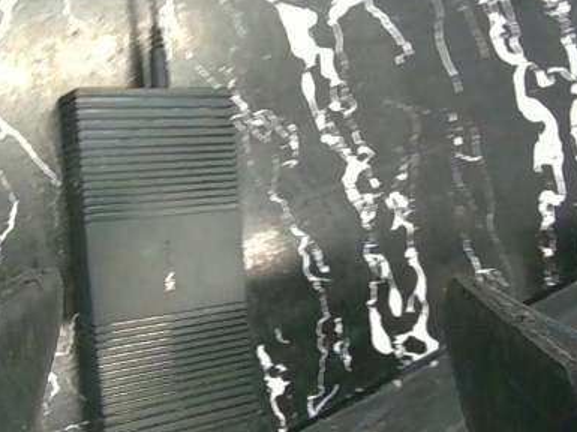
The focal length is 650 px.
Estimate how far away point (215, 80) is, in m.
0.29
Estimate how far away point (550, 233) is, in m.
0.39
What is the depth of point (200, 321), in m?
0.26
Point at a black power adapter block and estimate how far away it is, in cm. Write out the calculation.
Location: (167, 362)
Endpoints: (75, 272), (241, 255)
Size in the image = √((241 − 75)² + (272 − 255)²) = 167 px
Physical size ≈ 6.6 cm
Distance = focal length × physical size / size in the image = 650 × 6.6 / 167 = 25.7 cm
